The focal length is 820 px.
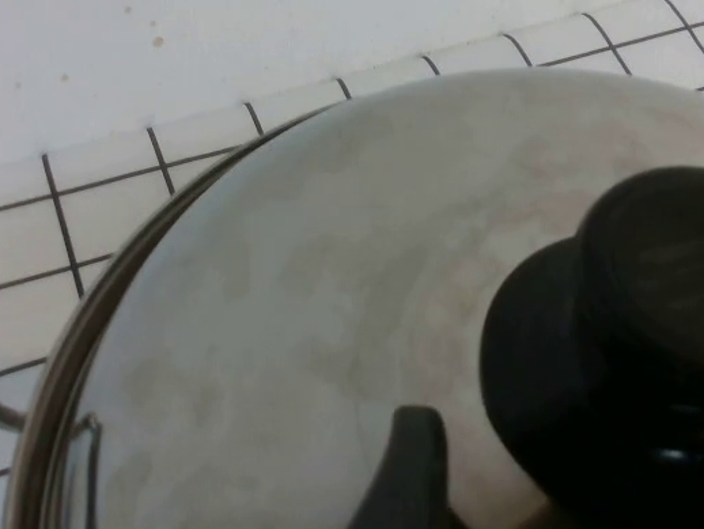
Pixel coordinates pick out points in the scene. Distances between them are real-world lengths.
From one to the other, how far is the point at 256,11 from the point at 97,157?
0.367 feet

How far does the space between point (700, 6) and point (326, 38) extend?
23.5 centimetres

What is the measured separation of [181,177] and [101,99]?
5.7cm

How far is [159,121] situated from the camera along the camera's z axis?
1.338ft

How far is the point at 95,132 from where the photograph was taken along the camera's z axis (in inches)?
15.65

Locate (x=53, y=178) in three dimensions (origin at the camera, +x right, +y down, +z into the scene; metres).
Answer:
(-0.149, -0.043, 0.416)

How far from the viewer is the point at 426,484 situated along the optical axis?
0.089 meters

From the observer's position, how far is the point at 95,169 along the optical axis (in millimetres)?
421

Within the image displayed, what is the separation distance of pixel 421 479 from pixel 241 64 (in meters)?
0.337

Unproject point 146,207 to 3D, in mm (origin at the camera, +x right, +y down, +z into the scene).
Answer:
(-103, -29, 413)

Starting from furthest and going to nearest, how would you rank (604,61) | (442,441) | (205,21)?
(604,61) > (205,21) > (442,441)

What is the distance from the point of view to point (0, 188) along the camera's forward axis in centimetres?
41.0

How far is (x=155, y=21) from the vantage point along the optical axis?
0.366 meters

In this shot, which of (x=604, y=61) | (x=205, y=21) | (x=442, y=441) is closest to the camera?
(x=442, y=441)

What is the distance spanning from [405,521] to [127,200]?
35.8cm

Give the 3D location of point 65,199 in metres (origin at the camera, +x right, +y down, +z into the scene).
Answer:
(-0.143, -0.033, 0.415)

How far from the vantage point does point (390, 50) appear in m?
0.426

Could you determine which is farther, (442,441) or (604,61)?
(604,61)

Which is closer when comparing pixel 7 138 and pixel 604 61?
pixel 7 138

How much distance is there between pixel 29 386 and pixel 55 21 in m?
0.155

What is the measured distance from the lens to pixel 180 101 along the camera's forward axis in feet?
1.321

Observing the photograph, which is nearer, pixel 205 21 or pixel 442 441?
pixel 442 441

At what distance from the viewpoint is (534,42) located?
0.457m
